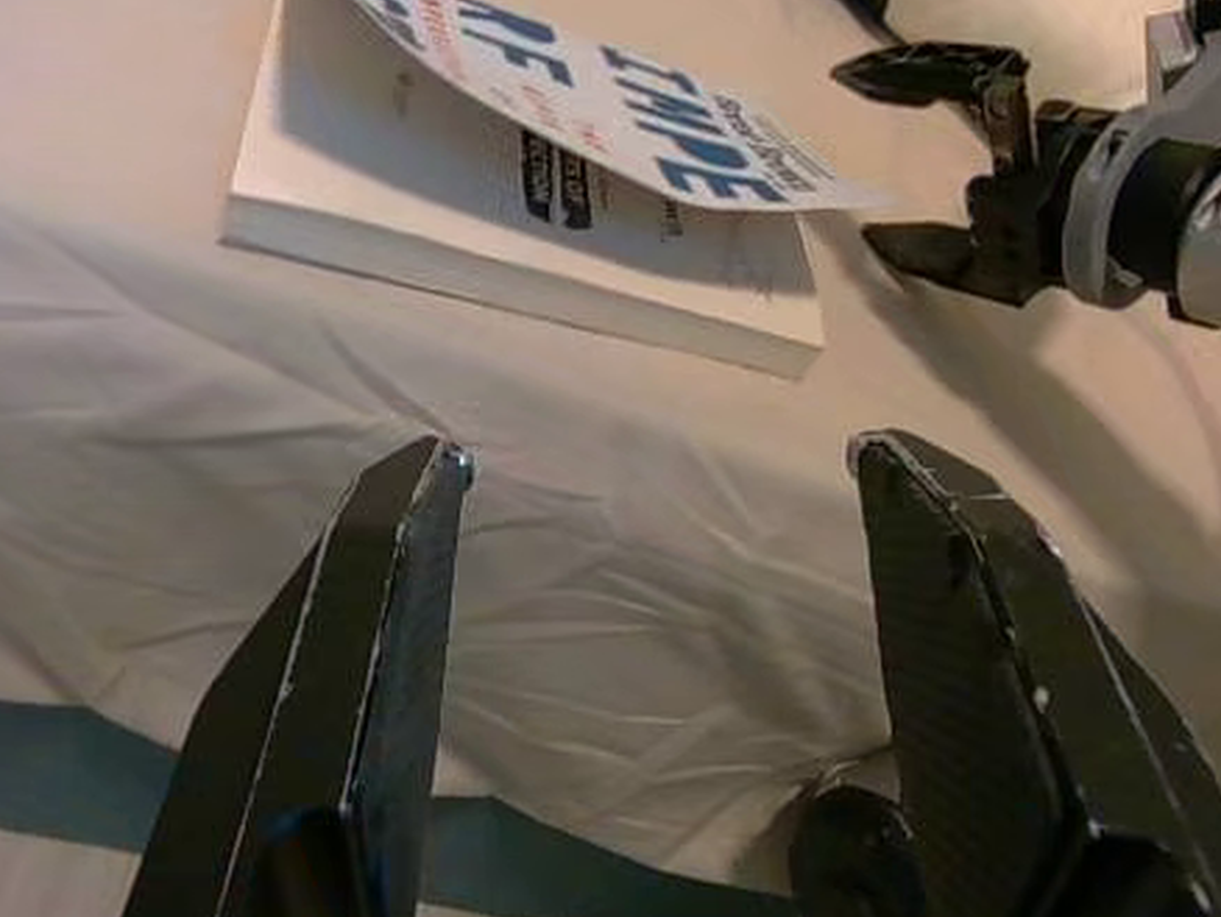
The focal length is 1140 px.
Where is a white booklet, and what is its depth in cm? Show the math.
Position in the image: (441, 146)
Edge pixels: (253, 88), (801, 241)
Size in pixels = √((801 − 253)² + (241 − 88)²) = 569 px
Physical size ≈ 18.3 cm
Distance from the camera = focal length × physical size / size in pixels = 1140 × 18.3 / 569 = 36.7 cm
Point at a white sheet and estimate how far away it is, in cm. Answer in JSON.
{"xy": [15, 438], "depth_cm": 31.9}
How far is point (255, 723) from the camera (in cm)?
7.3
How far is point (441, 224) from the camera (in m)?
0.331
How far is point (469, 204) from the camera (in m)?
0.342
